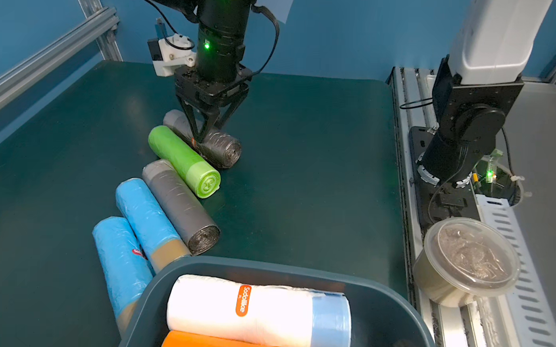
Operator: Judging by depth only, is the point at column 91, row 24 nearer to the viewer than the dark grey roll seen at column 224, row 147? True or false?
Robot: false
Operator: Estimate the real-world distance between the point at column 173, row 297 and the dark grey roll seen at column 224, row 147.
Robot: roughly 9 inches
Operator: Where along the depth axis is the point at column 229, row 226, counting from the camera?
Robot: roughly 14 inches
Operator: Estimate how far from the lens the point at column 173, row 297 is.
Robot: roughly 8 inches
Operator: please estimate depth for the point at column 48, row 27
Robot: roughly 22 inches
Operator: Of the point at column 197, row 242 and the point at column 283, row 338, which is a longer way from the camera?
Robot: the point at column 197, row 242
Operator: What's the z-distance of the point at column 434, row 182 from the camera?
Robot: roughly 16 inches
